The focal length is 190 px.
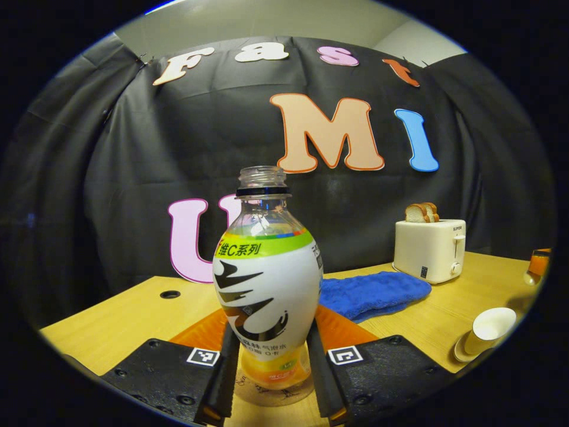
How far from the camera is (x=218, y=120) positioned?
21.30 inches

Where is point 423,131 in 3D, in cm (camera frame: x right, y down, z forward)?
(56.9, -38.0, 55.0)

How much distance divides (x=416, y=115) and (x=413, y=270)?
0.680m

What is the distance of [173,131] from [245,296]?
71.4 cm

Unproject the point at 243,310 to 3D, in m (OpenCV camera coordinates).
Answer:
(-0.019, 0.053, 0.079)

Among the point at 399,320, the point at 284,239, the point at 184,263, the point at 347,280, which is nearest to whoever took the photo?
the point at 284,239

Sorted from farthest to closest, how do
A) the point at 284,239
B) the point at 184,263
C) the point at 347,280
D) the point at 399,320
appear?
the point at 184,263
the point at 347,280
the point at 399,320
the point at 284,239

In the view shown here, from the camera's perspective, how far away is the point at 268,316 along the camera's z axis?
77 mm

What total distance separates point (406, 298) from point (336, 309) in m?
0.144

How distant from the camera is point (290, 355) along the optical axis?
0.093 m

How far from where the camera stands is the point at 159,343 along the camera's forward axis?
5.6 centimetres

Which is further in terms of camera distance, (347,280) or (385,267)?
(385,267)

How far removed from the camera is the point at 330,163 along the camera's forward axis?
1.802 ft

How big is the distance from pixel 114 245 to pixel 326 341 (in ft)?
2.347

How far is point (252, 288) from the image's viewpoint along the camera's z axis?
0.250 feet

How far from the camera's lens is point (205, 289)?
0.452m

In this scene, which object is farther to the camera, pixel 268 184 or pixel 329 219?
pixel 329 219

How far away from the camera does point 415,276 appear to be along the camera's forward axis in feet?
1.302

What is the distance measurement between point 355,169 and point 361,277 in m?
0.368

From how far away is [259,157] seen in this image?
1.828ft

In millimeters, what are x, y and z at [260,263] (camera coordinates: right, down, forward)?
(-10, 24, 78)

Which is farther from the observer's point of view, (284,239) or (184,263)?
(184,263)

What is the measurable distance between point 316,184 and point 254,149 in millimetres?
225
